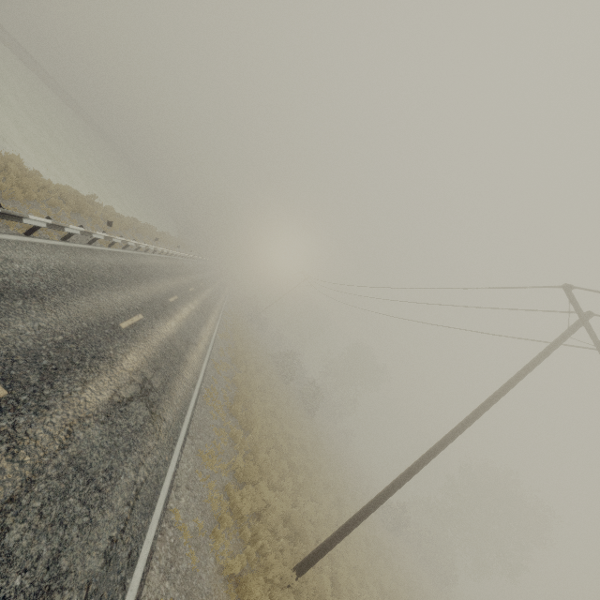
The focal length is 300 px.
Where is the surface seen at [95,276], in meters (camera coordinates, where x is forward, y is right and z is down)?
(11.04, -7.54, -0.88)

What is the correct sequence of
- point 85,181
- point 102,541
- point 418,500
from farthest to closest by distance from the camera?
point 418,500 > point 85,181 > point 102,541

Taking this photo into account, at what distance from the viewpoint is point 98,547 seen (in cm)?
460

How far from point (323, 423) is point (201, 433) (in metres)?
34.4

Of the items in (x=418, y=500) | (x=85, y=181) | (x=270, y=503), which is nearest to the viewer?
(x=270, y=503)

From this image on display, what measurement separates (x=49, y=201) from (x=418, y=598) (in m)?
30.5

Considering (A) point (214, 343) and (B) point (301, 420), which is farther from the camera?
(B) point (301, 420)

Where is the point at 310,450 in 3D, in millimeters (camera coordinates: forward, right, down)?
(22141, 796, 11105)

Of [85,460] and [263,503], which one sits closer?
[85,460]

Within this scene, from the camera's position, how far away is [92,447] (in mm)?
5691

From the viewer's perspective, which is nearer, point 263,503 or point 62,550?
point 62,550

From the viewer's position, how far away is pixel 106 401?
6.88 meters

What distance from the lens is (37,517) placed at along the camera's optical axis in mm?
4125

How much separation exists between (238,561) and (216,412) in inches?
234

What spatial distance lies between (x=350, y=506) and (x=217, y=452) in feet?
51.6

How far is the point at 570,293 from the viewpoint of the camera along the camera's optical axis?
9.14 meters

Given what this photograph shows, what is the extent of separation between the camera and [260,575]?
24.8 ft

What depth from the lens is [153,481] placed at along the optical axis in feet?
21.5
